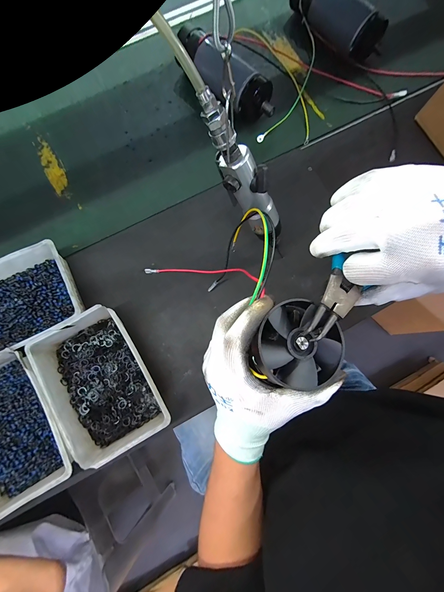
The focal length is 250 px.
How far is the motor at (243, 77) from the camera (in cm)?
48.3
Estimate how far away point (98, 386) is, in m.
0.347
